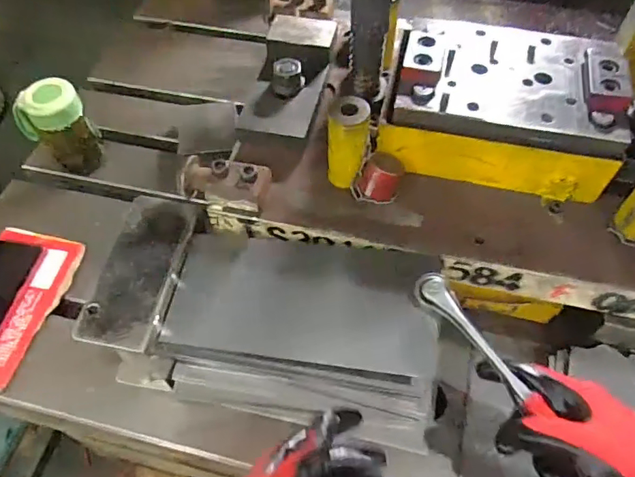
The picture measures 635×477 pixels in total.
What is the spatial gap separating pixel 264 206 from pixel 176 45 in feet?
1.756

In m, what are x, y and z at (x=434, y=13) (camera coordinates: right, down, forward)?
(0.282, -0.543, 1.218)

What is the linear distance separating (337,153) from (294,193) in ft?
0.234

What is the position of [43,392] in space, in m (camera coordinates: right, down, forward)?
(-0.311, 0.175, 0.572)

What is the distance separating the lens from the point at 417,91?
499mm

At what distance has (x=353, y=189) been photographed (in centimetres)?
53.5

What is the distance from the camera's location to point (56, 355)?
0.594 m

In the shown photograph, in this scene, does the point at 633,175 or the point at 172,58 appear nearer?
the point at 633,175

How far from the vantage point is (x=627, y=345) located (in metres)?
0.555

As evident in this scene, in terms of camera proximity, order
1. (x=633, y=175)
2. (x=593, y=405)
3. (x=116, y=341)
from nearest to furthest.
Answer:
(x=593, y=405) → (x=116, y=341) → (x=633, y=175)

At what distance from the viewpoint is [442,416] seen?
0.537 metres

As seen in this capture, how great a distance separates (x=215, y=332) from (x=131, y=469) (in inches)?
35.37

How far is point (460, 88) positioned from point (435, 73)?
0.098 ft

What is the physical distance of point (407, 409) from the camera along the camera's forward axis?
50.0 cm

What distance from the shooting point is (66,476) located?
148.1 cm

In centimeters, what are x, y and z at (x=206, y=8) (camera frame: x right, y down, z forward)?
(-22.0, -45.7, 100.1)

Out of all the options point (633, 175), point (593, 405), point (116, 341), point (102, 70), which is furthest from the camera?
point (102, 70)

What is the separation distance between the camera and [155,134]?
779 millimetres

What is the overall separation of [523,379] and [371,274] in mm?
186

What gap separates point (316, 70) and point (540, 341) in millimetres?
418

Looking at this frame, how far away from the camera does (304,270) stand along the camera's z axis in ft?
1.769

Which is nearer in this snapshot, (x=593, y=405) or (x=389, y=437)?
(x=593, y=405)

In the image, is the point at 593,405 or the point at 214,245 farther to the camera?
the point at 214,245
